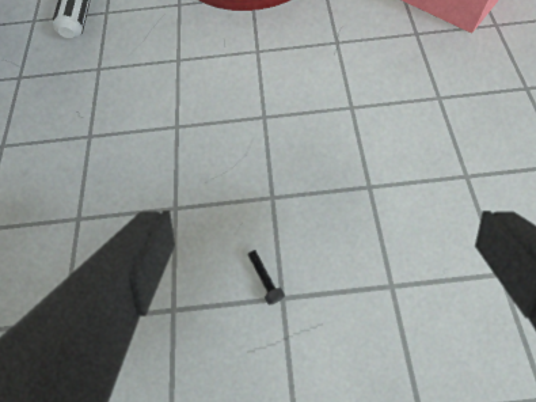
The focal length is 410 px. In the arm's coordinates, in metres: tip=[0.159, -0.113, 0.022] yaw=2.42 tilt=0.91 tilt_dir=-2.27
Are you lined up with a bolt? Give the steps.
Bolt: at (266, 280)
Where the gripper would land if lowered vertically: (316, 274)
Error right in the image: about -0.019 m
Error up in the image: about -0.003 m
Image right, in the arm's axes = (cos(yaw), sin(yaw)) = (cos(2.42), sin(2.42)) = (-0.751, 0.661)
Image up, in the arm's axes = (-sin(yaw), cos(yaw)) = (-0.661, -0.751)
Move = error right * image right + error up * image up = -0.019 * (-0.751, 0.661) + (-0.003) * (-0.661, -0.751) = (0.016, -0.010) m
Target = tip + move = (0.159, -0.113) + (0.016, -0.010) = (0.175, -0.123) m
Length of the move = sqrt(0.016^2 + (-0.010)^2) = 0.019 m
Lined up (within 0.02 m)? 0.019 < 0.02, so yes
